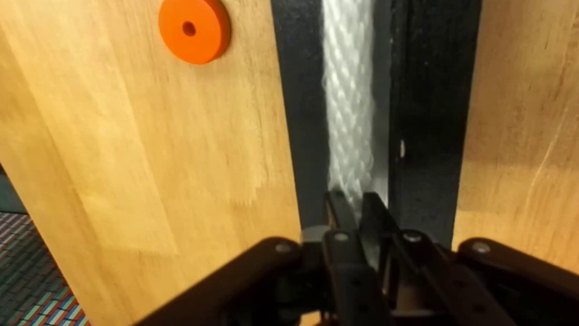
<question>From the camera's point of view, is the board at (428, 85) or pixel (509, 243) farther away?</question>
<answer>Pixel (509, 243).</answer>
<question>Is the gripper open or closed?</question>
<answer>The gripper looks nearly closed, with its fingers close together.</answer>
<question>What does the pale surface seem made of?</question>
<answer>Wood</answer>
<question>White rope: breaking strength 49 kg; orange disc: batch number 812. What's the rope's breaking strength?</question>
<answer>The white rope's breaking strength is 49 kg.</answer>
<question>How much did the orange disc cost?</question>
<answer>Can't tell from the photo.</answer>
